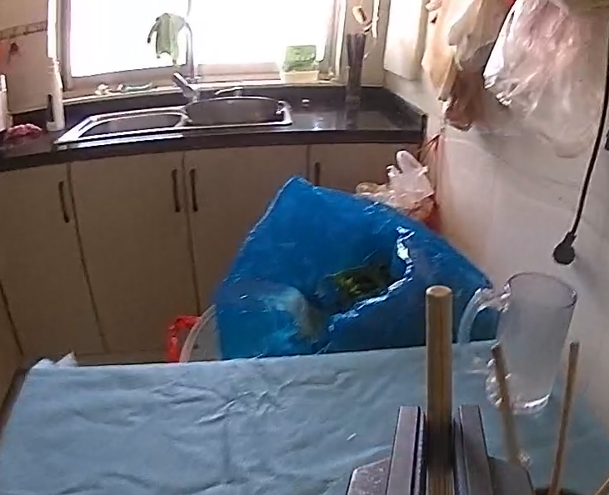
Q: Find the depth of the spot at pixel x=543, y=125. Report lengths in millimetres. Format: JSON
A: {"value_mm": 655}
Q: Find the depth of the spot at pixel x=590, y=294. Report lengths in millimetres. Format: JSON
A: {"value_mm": 677}
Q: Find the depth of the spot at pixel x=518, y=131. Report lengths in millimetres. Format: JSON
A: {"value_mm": 891}
